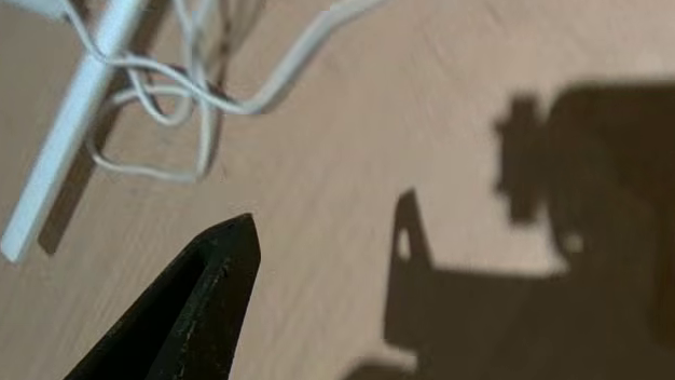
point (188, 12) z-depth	33.7 centimeters
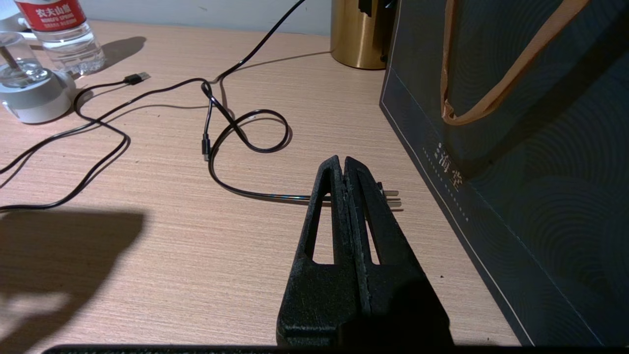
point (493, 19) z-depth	19.1 centimeters
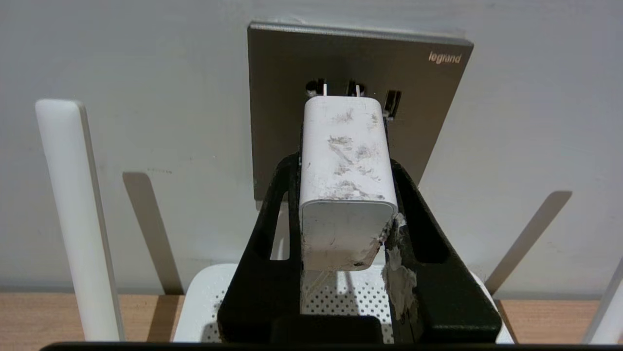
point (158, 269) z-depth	22.3 centimeters
